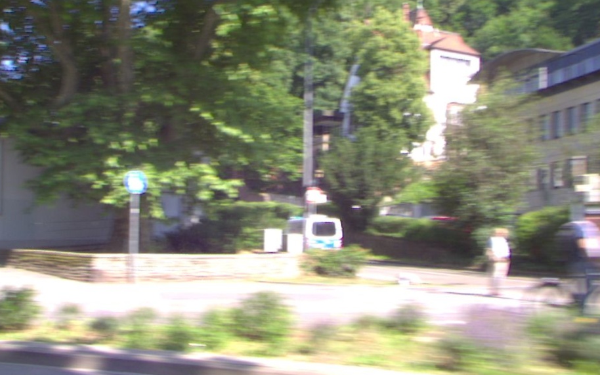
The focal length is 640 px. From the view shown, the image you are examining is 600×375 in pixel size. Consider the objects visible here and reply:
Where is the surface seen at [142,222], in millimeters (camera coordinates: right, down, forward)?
(-6063, 1275, 24337)

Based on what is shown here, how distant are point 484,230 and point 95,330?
25886mm

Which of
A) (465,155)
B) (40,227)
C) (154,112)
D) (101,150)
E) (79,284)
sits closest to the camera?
(79,284)

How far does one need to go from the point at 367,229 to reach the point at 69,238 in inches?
832

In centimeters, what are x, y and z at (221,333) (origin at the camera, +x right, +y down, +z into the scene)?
(-88, 158, 711)

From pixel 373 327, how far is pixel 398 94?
65.3 m

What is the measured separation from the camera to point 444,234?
34.8 m

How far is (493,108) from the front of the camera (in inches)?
1254

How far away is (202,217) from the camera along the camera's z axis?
1085 inches

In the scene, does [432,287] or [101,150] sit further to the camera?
[101,150]

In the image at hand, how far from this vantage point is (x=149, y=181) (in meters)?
20.7

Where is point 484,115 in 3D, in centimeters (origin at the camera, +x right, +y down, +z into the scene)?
(880, -331, 3266)

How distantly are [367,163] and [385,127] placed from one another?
3256cm

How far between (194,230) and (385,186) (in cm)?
1964

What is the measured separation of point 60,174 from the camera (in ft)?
67.7

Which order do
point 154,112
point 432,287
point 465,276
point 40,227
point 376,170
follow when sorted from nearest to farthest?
point 432,287
point 154,112
point 465,276
point 40,227
point 376,170

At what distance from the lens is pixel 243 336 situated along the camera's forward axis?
26.5ft

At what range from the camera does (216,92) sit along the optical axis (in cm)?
2159

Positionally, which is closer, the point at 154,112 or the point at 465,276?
the point at 154,112

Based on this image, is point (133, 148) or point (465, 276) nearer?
point (133, 148)

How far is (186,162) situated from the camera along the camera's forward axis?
23244mm

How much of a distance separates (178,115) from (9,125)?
7.44 m

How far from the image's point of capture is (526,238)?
28.0m
